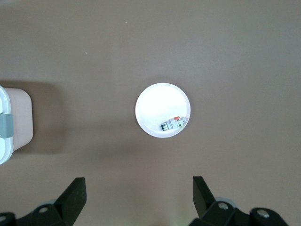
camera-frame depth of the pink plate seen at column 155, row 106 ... 62 cm
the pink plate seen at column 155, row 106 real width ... 18 cm
